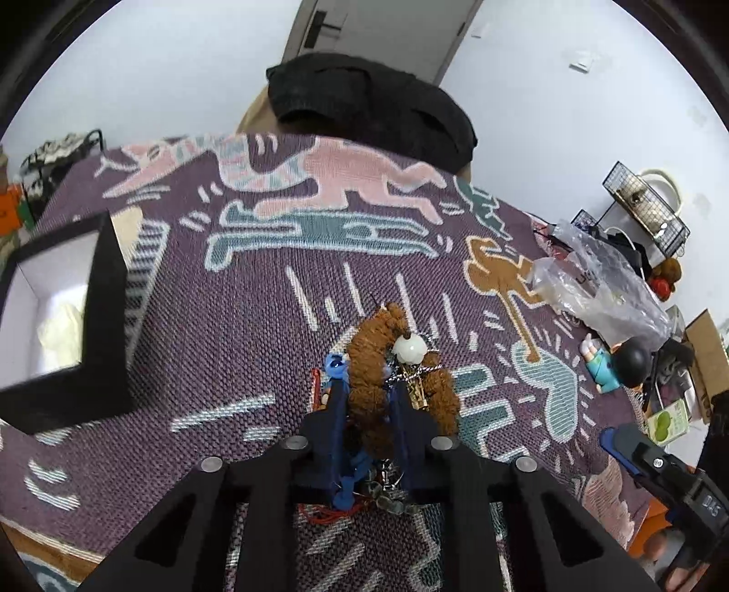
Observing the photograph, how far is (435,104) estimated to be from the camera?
0.463 meters

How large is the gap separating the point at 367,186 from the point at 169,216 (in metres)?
0.237

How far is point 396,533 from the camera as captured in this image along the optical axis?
12.3cm

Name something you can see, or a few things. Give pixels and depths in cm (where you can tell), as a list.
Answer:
- woven cloth [228, 327]: 16.6 cm
- figurine [615, 359]
- clear plastic bag [602, 282]
- black box [109, 292]

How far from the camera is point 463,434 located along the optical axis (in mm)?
175

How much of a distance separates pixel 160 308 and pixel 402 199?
306 millimetres

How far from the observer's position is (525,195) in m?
0.881

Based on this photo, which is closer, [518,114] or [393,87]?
[393,87]

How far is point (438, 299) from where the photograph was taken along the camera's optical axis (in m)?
0.248

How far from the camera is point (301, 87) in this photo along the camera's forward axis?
1.221 ft

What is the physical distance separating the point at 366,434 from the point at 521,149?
1.190 m

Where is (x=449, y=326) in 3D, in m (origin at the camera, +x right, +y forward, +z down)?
(0.070, 0.232, 0.008)

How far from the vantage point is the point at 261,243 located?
0.219 metres

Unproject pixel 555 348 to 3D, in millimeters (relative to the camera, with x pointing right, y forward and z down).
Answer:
(220, 272, 37)

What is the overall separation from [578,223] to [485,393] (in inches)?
27.18

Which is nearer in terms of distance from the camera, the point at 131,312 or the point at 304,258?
the point at 131,312

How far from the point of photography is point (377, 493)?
4.93 inches

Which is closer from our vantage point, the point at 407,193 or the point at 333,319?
the point at 333,319
